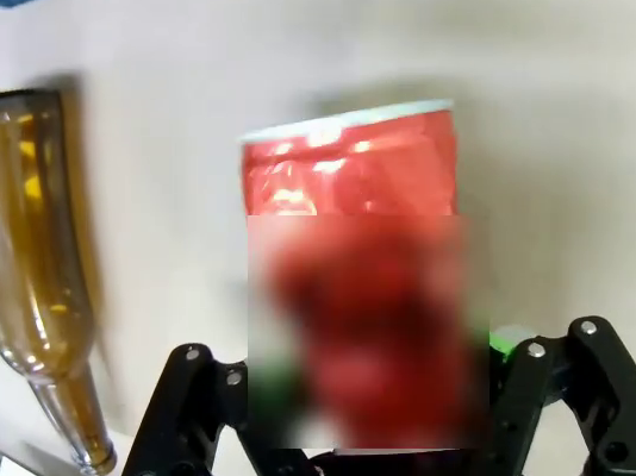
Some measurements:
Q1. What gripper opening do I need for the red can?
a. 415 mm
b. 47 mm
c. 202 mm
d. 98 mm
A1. b.

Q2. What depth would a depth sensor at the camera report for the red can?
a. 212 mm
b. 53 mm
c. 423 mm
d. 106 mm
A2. d.

